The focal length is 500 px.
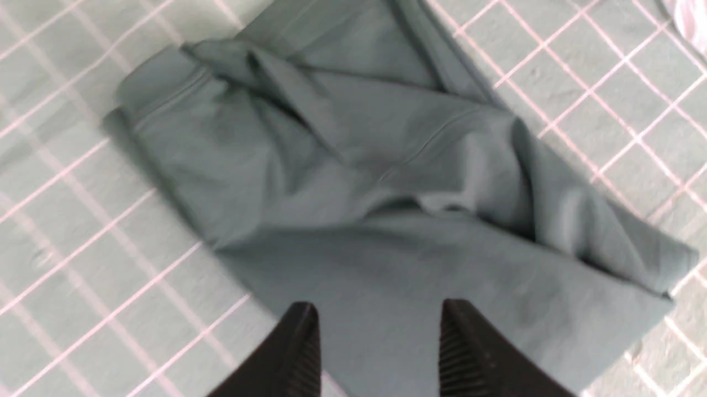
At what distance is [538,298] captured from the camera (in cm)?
28.8

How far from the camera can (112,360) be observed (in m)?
0.320

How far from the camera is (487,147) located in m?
0.308

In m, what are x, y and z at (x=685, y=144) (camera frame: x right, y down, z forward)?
(0.227, -0.045, 0.356)

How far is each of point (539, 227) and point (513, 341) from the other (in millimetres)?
69

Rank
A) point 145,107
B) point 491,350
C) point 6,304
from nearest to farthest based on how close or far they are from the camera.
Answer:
point 491,350 < point 145,107 < point 6,304

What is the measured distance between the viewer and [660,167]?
352 millimetres

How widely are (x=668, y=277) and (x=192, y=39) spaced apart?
0.343 m

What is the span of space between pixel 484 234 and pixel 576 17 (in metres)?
0.185

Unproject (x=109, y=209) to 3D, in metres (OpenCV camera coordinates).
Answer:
(-0.167, 0.001, 0.330)

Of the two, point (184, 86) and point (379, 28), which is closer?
point (184, 86)

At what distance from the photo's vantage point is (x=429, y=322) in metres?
0.292

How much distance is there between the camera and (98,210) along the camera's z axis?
330mm

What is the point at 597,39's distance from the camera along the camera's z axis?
1.190ft

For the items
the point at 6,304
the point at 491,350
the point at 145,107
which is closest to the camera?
the point at 491,350

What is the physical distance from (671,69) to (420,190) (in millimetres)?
217

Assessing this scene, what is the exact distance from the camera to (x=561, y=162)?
314mm

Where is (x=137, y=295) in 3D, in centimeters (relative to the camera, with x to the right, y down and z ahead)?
(-14.6, 5.7, 32.5)

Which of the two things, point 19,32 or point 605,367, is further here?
point 19,32

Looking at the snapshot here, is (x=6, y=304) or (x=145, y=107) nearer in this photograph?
(x=145, y=107)

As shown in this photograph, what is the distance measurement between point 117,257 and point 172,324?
0.056 metres

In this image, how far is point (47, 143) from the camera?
33.2cm

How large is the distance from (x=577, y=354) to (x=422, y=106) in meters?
0.176
